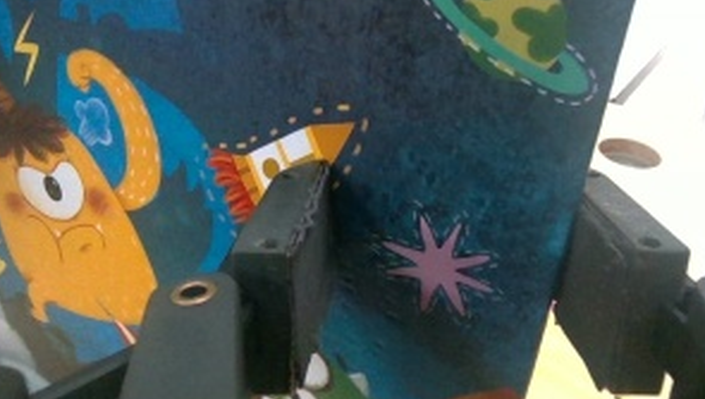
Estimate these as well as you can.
Q1. Measure the straight-line distance from the cover seen at 280,65 to point 34,115.
A1. Roughly 10.2cm.

Q2. Estimate how far point 335,206 lies from point 538,80 in the physical scene.
A2. Roughly 4.3cm.

Q3. i need the depth for point 34,115
A3. Roughly 15.6cm.

Q4. Need depth of the cover seen at 280,65 from the camera.
A4. Roughly 9.3cm.

Q5. Point 15,314 — depth?
A5. Roughly 20.9cm.

Q6. Can you tell if point 584,130 is more than 10cm away from the camera? True or false?
A6. False.

